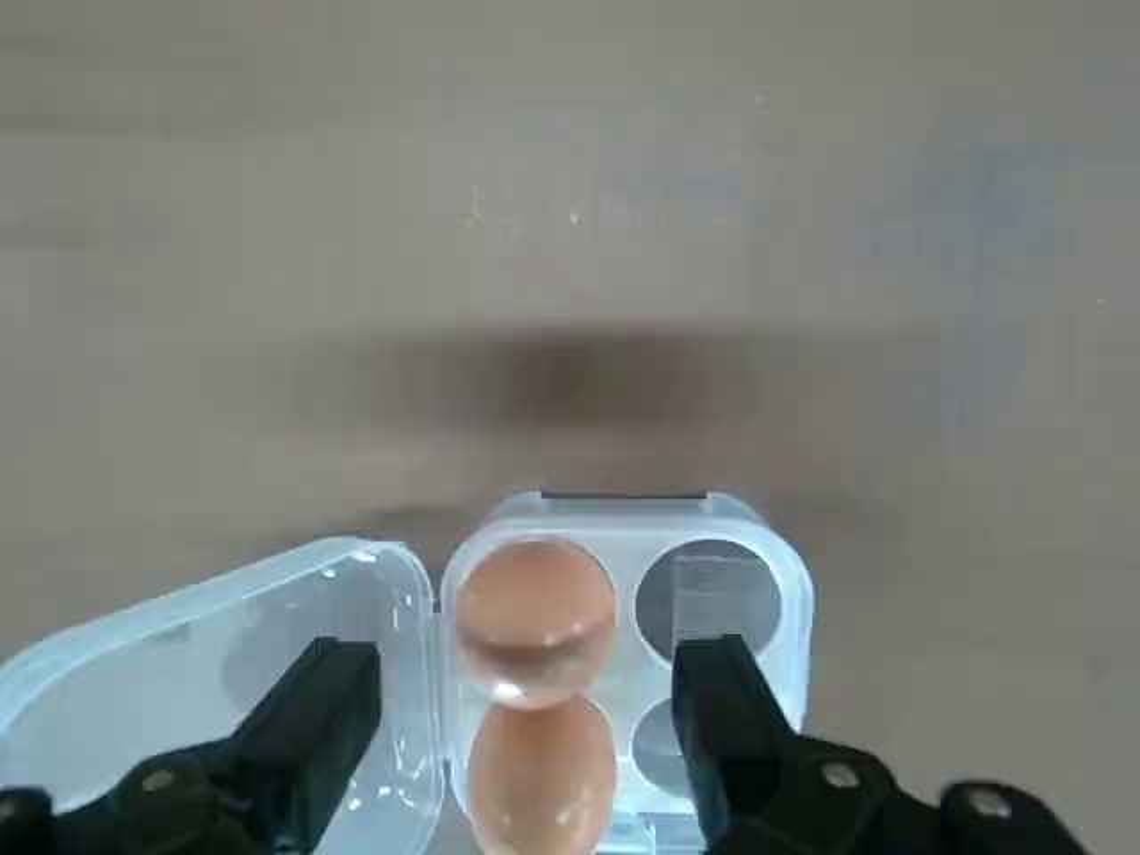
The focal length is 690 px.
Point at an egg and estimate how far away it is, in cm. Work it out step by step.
Location: (544, 765)
Edge pixels: (469, 776), (615, 776)
Apparent size = 615 − 469 = 146 px
Physical size ≈ 4.0 cm
Depth = focal length × physical size / apparent size = 690 × 4.0 / 146 = 18.9 cm
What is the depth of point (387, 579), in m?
0.187
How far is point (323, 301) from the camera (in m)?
0.211
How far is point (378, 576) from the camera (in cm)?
18.6
